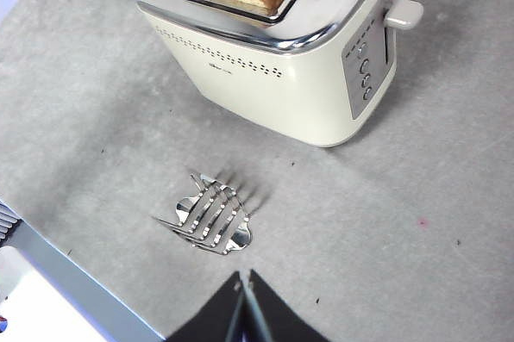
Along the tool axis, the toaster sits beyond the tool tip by 24.0 centimeters.
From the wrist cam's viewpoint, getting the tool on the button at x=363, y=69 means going up.
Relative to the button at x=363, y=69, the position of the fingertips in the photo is lower.
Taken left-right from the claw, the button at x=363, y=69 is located 11.0 centimeters to the right.
